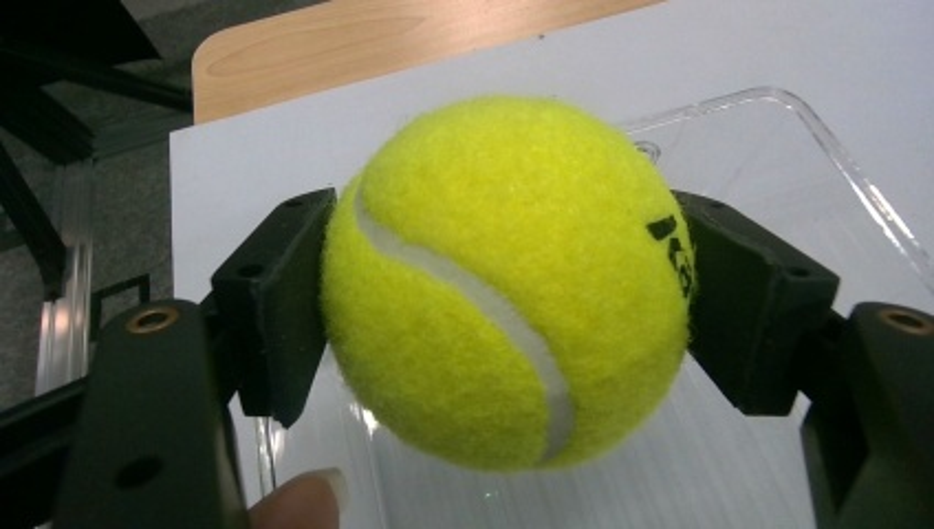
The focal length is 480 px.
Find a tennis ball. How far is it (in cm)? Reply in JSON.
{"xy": [507, 281], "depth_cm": 7.2}
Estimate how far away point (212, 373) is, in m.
0.064
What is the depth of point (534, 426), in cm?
7.9
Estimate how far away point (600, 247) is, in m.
0.074
